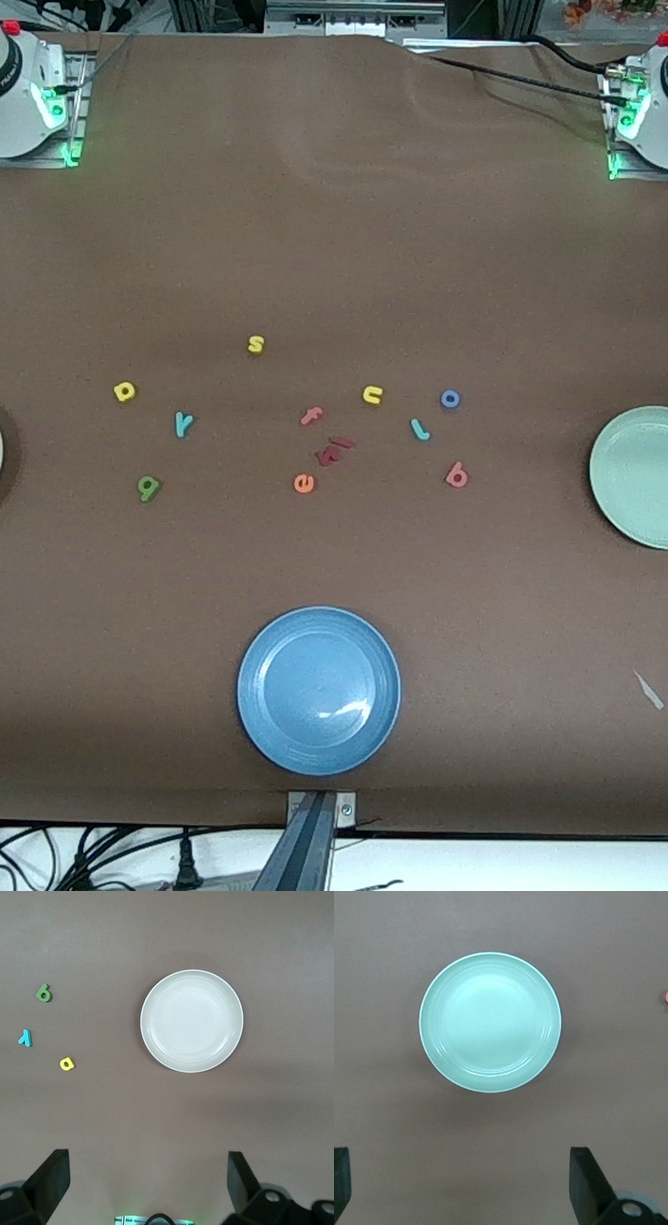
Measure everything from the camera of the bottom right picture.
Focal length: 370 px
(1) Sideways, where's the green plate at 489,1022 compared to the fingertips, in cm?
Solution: 1.7 cm to the right.
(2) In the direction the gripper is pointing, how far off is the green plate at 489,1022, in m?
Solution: 0.379 m.
